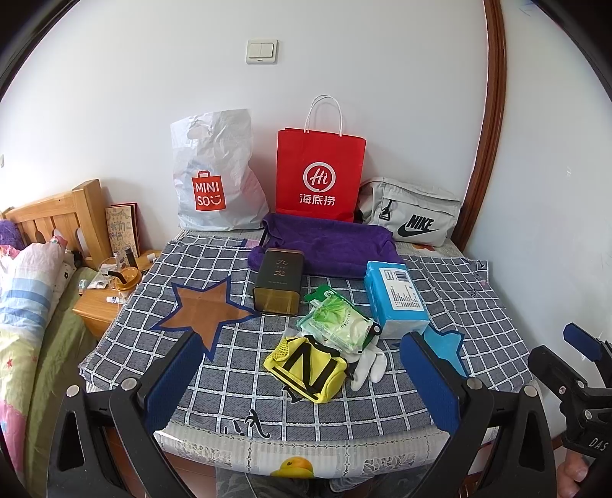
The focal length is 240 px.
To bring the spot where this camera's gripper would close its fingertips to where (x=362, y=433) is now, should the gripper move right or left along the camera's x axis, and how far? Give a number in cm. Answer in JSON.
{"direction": "right", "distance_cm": 7.8}

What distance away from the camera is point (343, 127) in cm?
60.9

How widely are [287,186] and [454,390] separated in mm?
608

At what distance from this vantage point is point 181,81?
0.479m

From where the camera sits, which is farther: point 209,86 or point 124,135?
point 124,135

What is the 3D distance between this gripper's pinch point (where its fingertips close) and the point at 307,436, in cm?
20.8

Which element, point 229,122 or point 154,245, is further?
point 154,245

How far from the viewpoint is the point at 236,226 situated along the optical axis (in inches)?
23.42

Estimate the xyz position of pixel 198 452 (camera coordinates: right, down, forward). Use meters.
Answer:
(-0.131, 0.234, 0.204)

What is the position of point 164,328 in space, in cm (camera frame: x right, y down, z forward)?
(-23.8, 10.7, 34.5)

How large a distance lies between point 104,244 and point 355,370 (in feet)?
3.228

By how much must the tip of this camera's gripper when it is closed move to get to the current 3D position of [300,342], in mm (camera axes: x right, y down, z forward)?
(-2, 71, 184)

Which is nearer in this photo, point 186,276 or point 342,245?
point 186,276

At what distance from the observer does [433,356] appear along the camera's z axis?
0.266 ft

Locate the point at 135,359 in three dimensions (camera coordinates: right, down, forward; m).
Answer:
(-0.264, 0.148, 0.281)

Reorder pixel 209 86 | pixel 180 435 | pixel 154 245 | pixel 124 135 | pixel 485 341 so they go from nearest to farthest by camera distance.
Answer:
pixel 180 435
pixel 485 341
pixel 209 86
pixel 124 135
pixel 154 245

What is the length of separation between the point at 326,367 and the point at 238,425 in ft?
0.470

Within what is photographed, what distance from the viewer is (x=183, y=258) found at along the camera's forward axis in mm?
501

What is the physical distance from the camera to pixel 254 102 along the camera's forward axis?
0.553m

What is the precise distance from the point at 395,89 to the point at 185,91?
0.643 metres

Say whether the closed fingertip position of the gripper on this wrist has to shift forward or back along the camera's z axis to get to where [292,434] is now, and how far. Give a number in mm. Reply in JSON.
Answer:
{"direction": "forward", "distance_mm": 109}

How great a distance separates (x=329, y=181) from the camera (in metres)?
0.591

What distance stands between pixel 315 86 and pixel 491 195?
70.6 centimetres

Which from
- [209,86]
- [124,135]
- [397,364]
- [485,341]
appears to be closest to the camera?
[397,364]

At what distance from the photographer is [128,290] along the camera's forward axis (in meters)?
0.470

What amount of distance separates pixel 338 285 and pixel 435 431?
13.36 inches

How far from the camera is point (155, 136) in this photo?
0.577 metres
